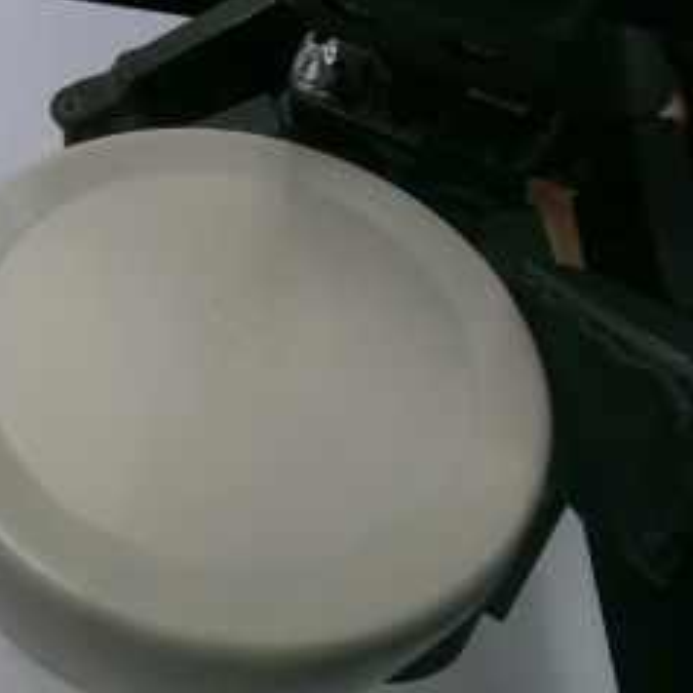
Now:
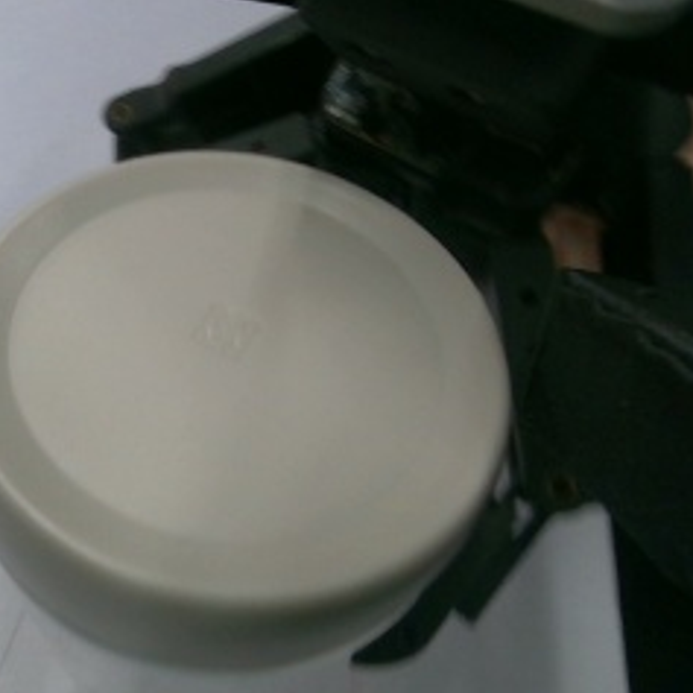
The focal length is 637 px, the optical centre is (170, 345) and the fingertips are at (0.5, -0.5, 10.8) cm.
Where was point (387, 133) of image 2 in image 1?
[361, 105]
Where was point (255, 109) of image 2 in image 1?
[210, 99]
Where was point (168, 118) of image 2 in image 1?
[119, 108]
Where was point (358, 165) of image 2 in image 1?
[332, 144]
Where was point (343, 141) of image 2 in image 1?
[314, 119]
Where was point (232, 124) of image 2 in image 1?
[187, 113]
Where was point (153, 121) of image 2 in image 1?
[104, 112]
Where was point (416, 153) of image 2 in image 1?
[394, 125]
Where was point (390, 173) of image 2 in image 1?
[367, 151]
